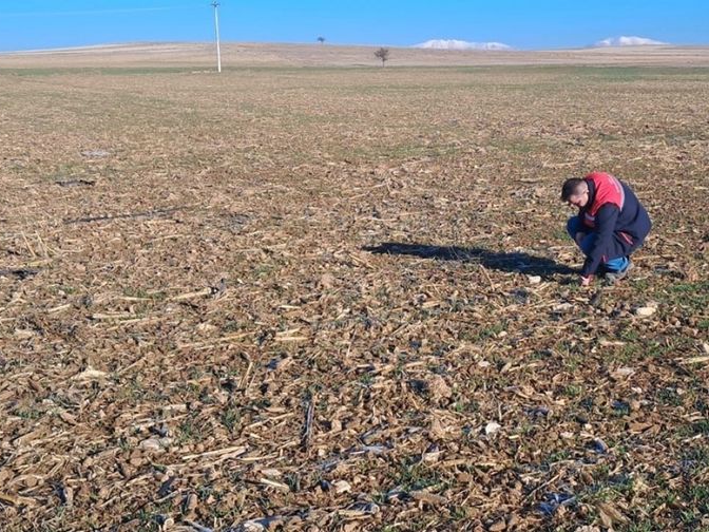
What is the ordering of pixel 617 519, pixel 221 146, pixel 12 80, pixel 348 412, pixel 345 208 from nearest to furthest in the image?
pixel 617 519 < pixel 348 412 < pixel 345 208 < pixel 221 146 < pixel 12 80

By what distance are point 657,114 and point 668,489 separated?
21.5 meters

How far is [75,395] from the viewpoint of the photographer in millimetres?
5228

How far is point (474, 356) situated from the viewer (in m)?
5.70

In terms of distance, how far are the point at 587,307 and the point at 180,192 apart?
7243mm

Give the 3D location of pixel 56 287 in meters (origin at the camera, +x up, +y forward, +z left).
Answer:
(-0.19, 7.42, 2.69)

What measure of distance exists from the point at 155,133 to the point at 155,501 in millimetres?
17677

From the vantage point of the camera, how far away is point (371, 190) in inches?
477

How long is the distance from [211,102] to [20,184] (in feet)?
67.9

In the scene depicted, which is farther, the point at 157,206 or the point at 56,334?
the point at 157,206

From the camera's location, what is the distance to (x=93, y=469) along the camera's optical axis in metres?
4.36

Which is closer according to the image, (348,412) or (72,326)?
(348,412)

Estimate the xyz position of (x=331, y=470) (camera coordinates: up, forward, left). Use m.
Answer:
(-1.07, 4.32, 0.12)

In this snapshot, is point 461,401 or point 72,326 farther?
point 72,326

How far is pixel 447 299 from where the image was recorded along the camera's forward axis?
6.93 metres

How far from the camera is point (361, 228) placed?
9.62 metres

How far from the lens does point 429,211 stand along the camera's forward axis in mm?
10517

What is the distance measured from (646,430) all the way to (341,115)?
72.7 feet

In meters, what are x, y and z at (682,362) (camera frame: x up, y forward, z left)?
(-0.64, 5.46, -2.17)

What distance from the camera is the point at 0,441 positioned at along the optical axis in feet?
15.3

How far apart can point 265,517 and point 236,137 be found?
16419 mm

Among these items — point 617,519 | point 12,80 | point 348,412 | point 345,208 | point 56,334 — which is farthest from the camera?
point 12,80

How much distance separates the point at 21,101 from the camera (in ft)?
114
